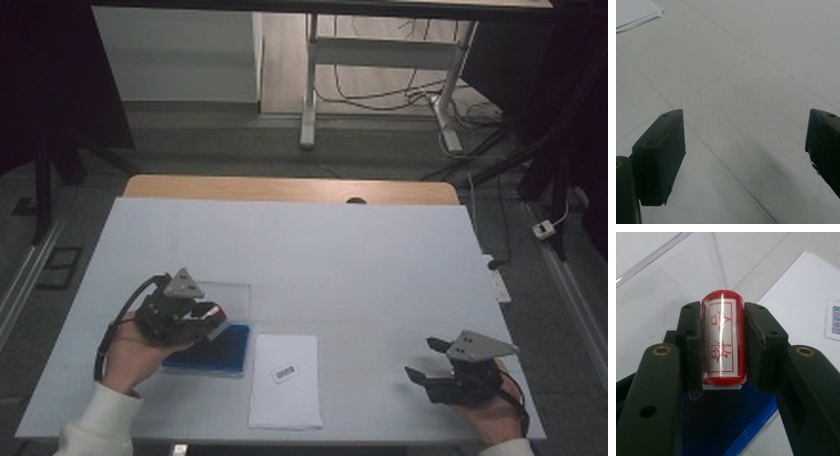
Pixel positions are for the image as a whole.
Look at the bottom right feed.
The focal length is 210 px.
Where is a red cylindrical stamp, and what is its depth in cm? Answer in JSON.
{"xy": [723, 340], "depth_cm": 10.4}
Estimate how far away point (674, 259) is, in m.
0.23
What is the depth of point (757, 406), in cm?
16.4
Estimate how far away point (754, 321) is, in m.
0.10
